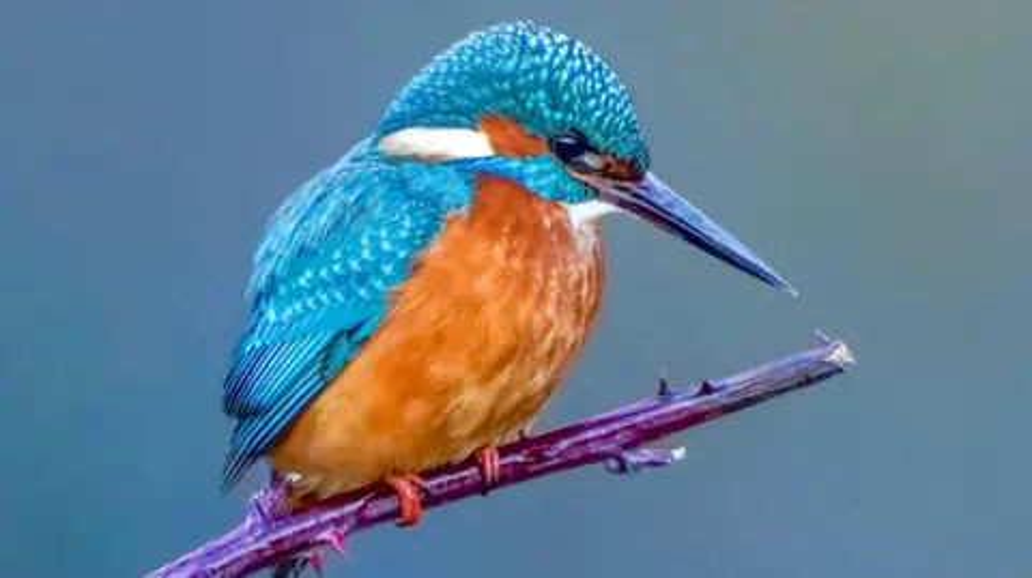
Operator: Find the depth of the spot at (476,215).
(1) 65 cm
(2) 12 cm
(3) 21 cm
(4) 37 cm
Robot: 4
Operator: What's the distance to the purple branch at (517,463) from the camera position?
(1) 49 cm
(2) 33 cm
(3) 72 cm
Robot: 2
Operator: Is it more than 22 cm from the camera to the kingfisher?
(1) No
(2) Yes
Robot: 2
Operator: What's the depth of the spot at (555,52) in this frame?
(1) 35 cm
(2) 23 cm
(3) 54 cm
(4) 82 cm
Robot: 1
Operator: Using depth, how far is the kingfisher at (443,271) from the purple branch at (517,463)? Round it.
Robot: 5 cm
